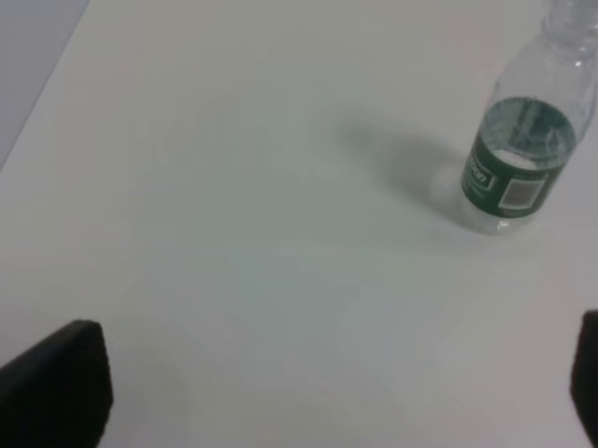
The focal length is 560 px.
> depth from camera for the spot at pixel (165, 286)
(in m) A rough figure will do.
0.42 metres
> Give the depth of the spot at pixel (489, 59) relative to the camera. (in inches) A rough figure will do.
22 inches
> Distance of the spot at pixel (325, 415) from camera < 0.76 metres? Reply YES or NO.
YES
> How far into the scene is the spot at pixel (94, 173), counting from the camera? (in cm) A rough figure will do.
48 centimetres
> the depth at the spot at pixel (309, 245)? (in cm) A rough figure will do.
44 centimetres
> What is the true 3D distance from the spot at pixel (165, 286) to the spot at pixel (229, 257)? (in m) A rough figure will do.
0.05 metres
